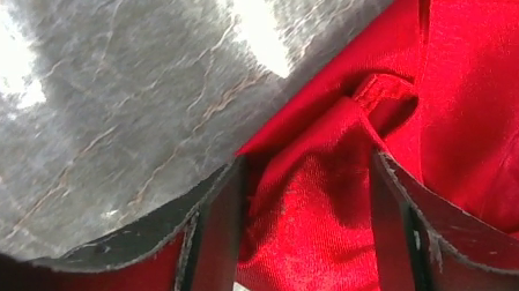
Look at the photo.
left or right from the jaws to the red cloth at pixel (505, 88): Right.
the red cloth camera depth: 0.186 meters.
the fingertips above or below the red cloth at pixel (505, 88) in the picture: Below.
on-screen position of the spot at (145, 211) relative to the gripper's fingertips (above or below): Below.
